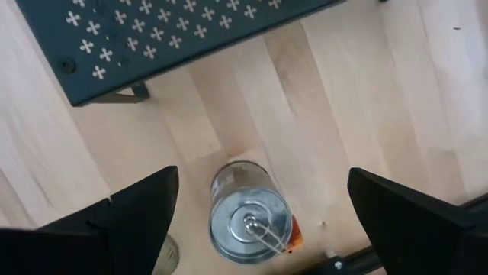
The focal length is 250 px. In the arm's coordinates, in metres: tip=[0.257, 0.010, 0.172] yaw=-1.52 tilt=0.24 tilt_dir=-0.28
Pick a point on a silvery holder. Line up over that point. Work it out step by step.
Silvery holder: pixel (250, 221)
Spot straight below the gripper: (240, 132)
Error right in the image ≈ 0.003 m
Error up in the image ≈ -0.070 m
Image right, in the arm's axes = (cos(yaw), sin(yaw)) = (cos(-1.52), sin(-1.52)) = (0.051, -0.999)
Image up, in the arm's axes = (-sin(yaw), cos(yaw)) = (0.999, 0.051)
Move = error right × image right + error up × image up = 0.003 × (0.051, -0.999) + (-0.070) × (0.999, 0.051) = (-0.070, -0.007) m
Goal = tip + move = (0.257, 0.010) + (-0.070, -0.007) = (0.187, 0.003) m
Distance to move = √((-0.070)² + (-0.007)²) = 0.070 m
Lined up already (within 0.02 m)? 0.070 ≥ 0.02, so no
